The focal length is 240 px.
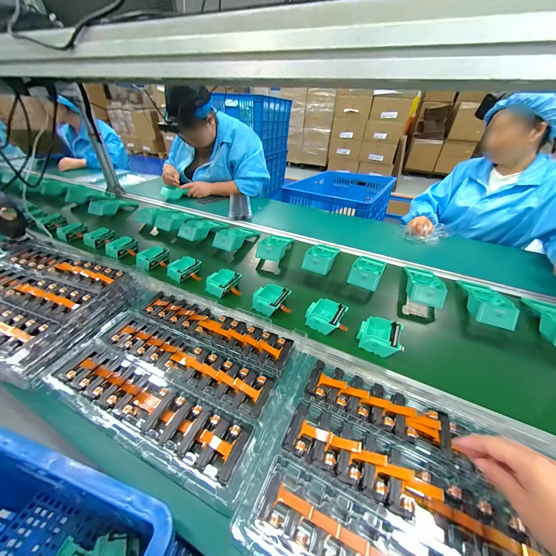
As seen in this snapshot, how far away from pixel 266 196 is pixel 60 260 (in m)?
1.96

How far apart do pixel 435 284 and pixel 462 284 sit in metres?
0.10

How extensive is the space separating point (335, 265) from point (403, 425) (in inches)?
19.72

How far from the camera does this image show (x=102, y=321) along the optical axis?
488 mm

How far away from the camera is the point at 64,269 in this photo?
22.16 inches

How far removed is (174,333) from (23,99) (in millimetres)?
845

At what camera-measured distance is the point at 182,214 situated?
3.269 feet

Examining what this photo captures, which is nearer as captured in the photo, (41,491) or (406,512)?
(406,512)

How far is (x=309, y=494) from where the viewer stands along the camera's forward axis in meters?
0.30

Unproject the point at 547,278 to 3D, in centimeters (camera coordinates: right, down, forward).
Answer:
(96.7, 0.3, 85.2)

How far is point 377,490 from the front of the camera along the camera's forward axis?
28.8 cm

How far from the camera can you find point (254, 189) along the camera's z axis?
4.042 feet

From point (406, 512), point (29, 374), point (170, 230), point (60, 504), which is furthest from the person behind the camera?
point (170, 230)

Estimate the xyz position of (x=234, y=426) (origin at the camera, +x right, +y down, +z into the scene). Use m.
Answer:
(-0.062, 0.214, 0.344)

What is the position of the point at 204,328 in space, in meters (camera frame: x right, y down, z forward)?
(-0.151, 0.103, 0.484)

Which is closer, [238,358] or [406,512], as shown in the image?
[406,512]

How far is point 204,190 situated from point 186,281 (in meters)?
0.69

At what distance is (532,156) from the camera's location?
89.1 cm

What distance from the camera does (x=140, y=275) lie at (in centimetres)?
57.0

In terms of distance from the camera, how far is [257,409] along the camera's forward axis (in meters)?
0.36

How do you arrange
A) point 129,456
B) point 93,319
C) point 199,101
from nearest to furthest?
point 129,456
point 93,319
point 199,101

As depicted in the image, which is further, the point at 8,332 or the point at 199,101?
the point at 199,101

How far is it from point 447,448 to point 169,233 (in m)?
0.97
